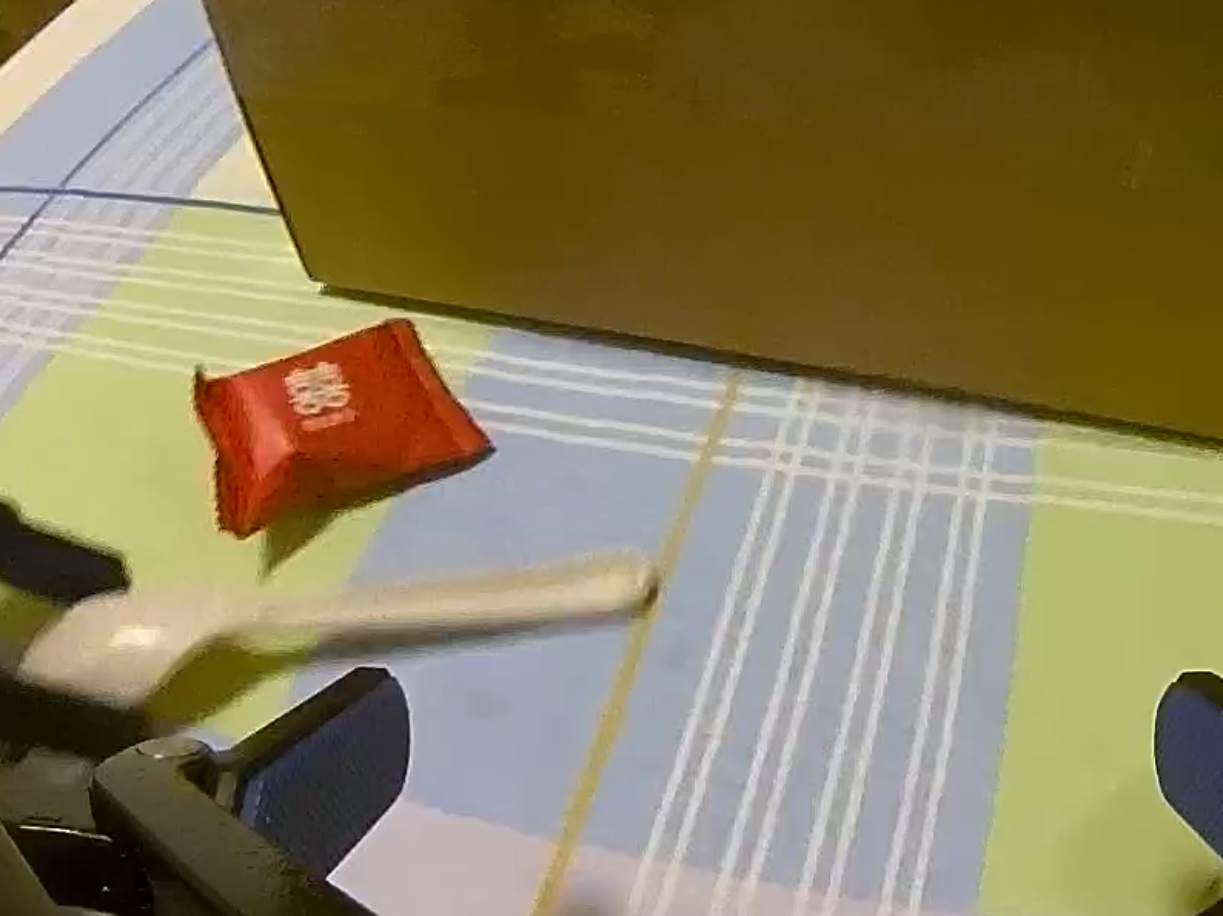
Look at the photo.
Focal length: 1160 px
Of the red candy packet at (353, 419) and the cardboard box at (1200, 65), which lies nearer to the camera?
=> The cardboard box.
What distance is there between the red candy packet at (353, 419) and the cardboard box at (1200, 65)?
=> 19.7 centimeters.
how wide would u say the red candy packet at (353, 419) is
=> 3.8 centimeters.
